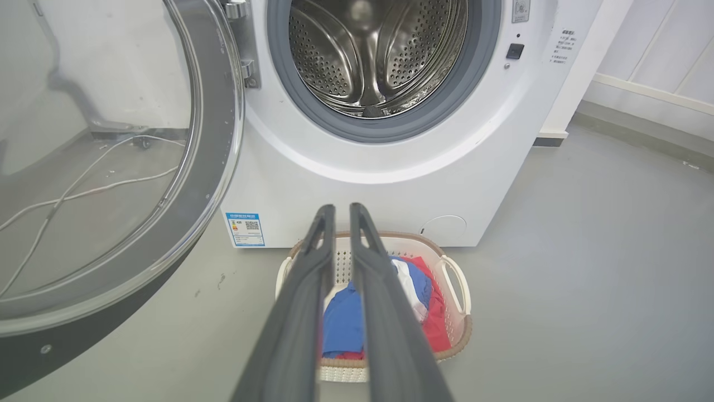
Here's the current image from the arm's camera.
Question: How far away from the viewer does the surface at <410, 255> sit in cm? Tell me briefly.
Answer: It's about 57.1 centimeters away.

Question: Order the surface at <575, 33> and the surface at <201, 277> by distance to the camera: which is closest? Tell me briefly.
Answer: It looks like the surface at <575, 33> is nearer.

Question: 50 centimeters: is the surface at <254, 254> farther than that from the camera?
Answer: yes

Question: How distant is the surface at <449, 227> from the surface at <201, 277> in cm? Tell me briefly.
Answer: ~58.6 centimeters

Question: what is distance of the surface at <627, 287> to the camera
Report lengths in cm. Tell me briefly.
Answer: Roughly 66.0 centimeters from the viewpoint.

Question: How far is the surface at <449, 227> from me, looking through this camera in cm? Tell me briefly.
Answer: Close to 64.6 centimeters.

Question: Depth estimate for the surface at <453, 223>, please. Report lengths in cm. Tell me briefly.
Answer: Its depth is about 63.6 centimeters.

